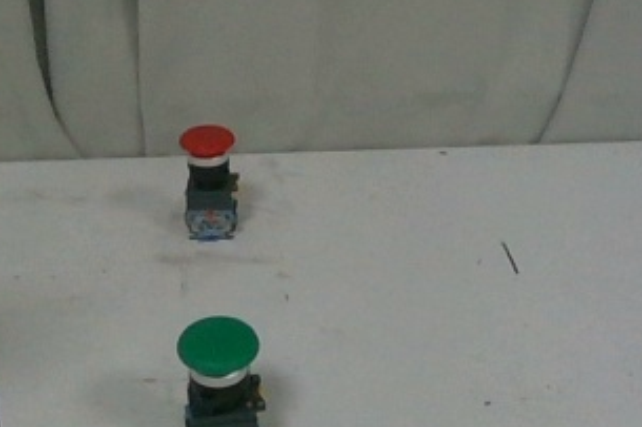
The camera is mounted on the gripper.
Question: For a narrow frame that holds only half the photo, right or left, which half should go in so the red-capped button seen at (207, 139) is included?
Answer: left

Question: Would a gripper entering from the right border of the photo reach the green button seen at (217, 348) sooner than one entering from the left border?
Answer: no

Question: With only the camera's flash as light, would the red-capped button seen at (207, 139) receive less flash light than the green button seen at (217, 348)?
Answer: yes

